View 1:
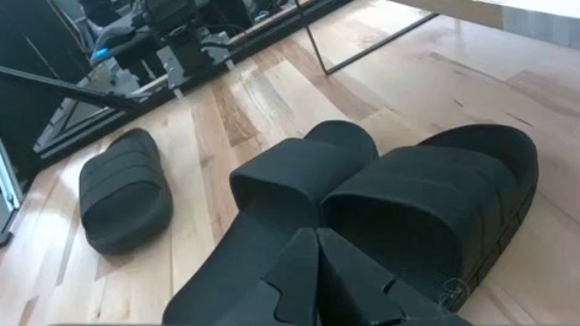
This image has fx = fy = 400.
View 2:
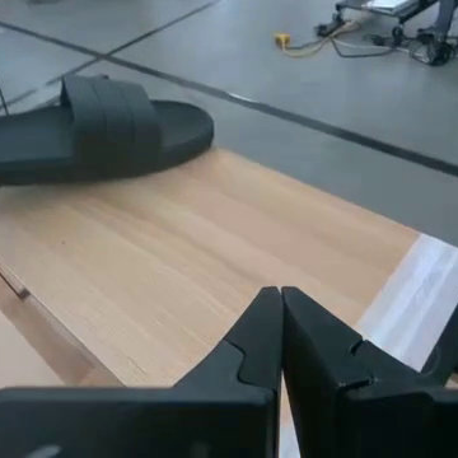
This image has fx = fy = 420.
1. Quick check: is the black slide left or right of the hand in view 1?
left
